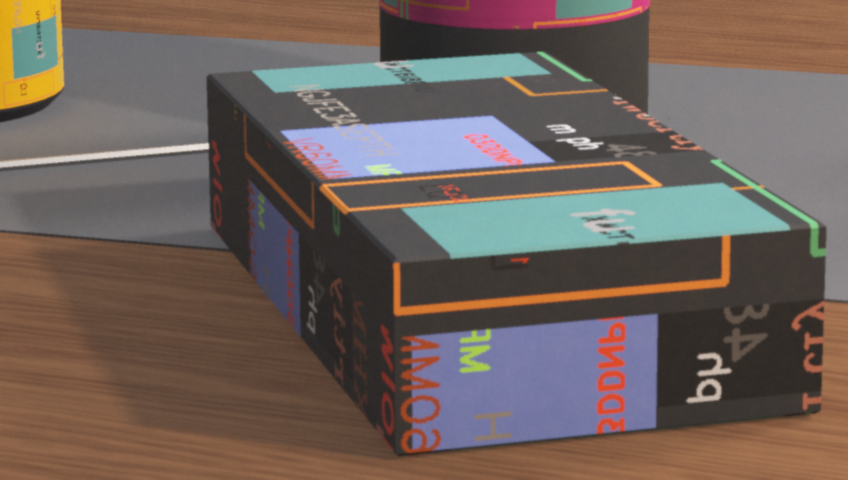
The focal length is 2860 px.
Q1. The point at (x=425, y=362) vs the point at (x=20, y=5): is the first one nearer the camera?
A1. Yes.

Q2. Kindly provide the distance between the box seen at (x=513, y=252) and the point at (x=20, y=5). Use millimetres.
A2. 320 millimeters.

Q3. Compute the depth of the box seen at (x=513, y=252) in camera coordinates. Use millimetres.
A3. 554 millimeters.

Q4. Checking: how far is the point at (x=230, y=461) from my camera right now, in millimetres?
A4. 559 millimeters.

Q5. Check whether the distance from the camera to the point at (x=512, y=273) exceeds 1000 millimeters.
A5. No.

